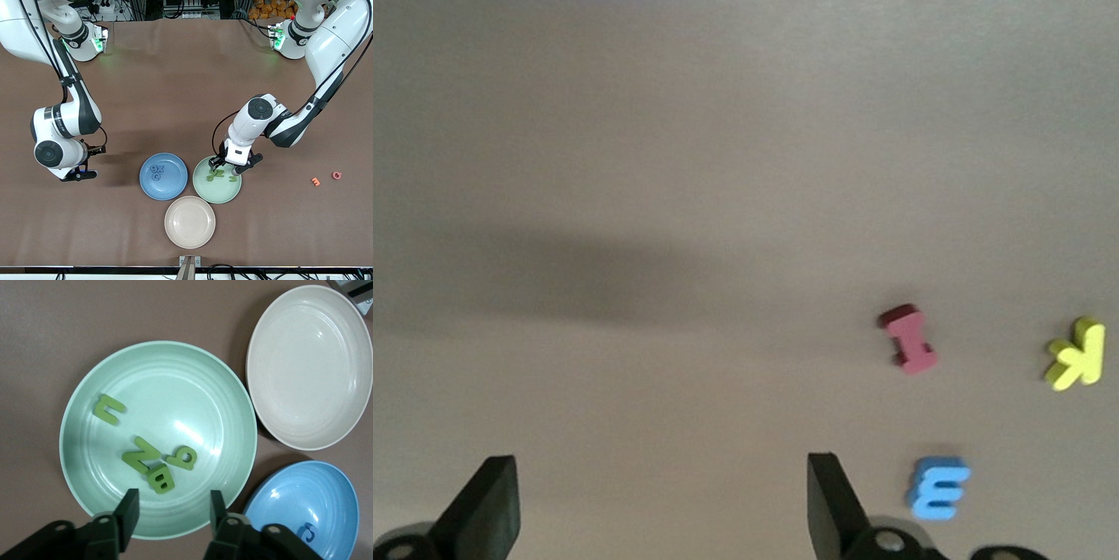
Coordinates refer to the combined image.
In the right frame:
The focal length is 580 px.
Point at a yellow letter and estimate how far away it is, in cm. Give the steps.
Position in the image: (1079, 354)
Edges: (1049, 353), (1102, 356)
Size in pixels = √((1102 − 1049)² + (356 − 353)²) = 53 px
Actual size ≈ 2.3 cm
Distance = focal length × actual size ÷ size in pixels = 580 × 2.3 ÷ 53 = 25.2 cm
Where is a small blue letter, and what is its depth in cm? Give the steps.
Position in the image: (937, 488)
Edges: (912, 481), (961, 494)
Size in pixels = √((961 − 912)² + (494 − 481)²) = 51 px
Actual size ≈ 2.6 cm
Distance = focal length × actual size ÷ size in pixels = 580 × 2.6 ÷ 51 = 29.6 cm
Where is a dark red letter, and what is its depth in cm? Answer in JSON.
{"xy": [910, 338], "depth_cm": 25.5}
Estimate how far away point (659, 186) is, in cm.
22.4
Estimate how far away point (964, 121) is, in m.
0.220
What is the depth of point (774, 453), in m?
0.287
